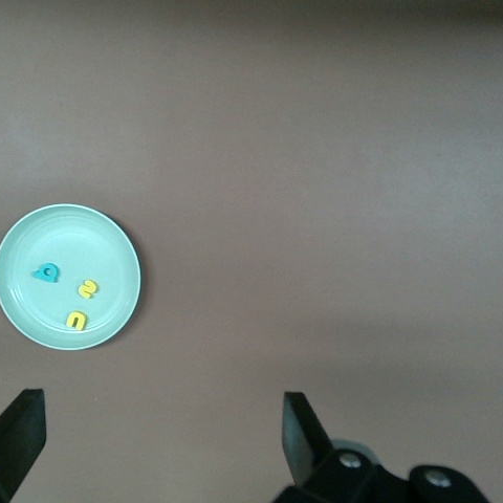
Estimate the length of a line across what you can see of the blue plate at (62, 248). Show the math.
Actual size: about 19.8 cm
Edge pixels: (67, 204), (67, 349)
Size in pixels = 349 - 204 = 145 px
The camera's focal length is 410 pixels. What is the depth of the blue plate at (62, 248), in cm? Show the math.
Distance = focal length * actual size / size in pixels = 410 * 19.8 / 145 = 56.0 cm
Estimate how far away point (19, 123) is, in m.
0.550
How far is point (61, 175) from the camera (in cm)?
55.5
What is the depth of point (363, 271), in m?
0.557
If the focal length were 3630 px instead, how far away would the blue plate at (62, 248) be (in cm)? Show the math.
Distance = focal length * actual size / size in pixels = 3630 * 19.8 / 145 = 495.7 cm
